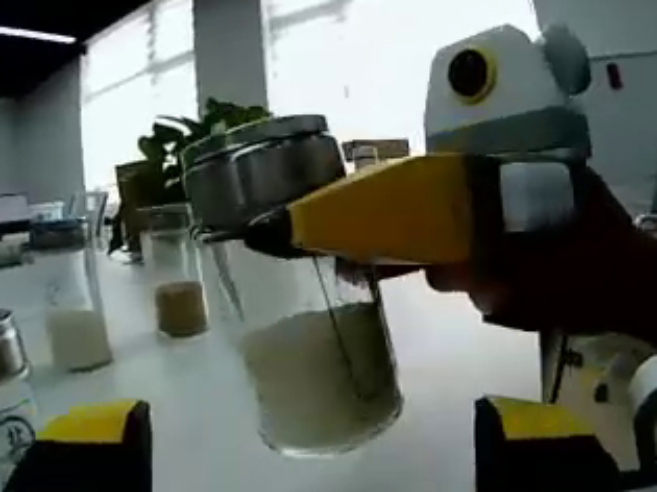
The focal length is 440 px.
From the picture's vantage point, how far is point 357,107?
2.48 m

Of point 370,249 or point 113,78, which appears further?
point 113,78

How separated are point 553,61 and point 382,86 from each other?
7.783 feet

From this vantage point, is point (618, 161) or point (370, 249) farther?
point (618, 161)

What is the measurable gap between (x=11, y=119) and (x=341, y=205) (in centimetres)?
569.4

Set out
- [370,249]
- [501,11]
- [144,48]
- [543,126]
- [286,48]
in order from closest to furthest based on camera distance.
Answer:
[370,249] → [543,126] → [501,11] → [286,48] → [144,48]

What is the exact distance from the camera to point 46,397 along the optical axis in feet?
0.82

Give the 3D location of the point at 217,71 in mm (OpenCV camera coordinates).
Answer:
(-781, -1222, 2860)

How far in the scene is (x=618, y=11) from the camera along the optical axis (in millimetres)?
1639

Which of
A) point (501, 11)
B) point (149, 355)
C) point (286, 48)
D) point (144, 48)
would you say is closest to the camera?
point (149, 355)

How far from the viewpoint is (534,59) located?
0.531 feet

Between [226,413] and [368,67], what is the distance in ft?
8.08

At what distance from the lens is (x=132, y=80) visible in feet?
10.98

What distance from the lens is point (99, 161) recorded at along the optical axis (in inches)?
145.62

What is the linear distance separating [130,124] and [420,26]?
2.56 m

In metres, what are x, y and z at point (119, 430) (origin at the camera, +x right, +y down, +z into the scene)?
(-0.048, 0.044, 0.089)

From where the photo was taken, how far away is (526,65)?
0.532ft

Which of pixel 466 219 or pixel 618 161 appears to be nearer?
pixel 466 219

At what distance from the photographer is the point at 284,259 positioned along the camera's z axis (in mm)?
102

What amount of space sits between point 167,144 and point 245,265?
1.00 m

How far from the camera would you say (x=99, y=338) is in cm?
31.3

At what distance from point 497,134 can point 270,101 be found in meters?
2.71

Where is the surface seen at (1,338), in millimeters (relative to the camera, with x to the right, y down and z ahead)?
(-121, 37, 127)
